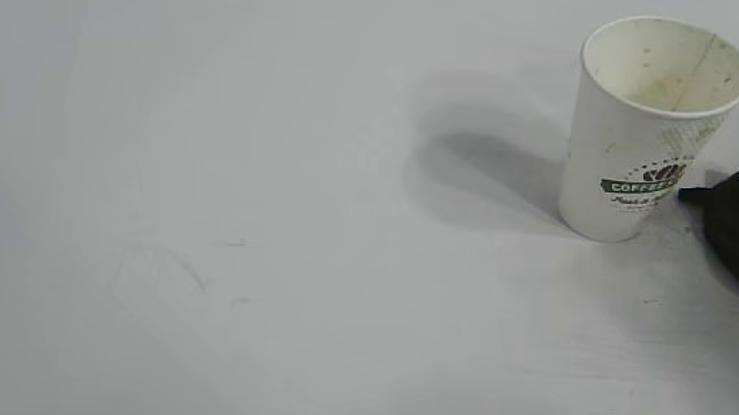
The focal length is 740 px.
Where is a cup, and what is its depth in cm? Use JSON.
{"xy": [661, 79], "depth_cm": 44.8}
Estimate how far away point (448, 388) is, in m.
0.413
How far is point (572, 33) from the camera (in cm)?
60.6
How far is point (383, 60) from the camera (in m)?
0.584
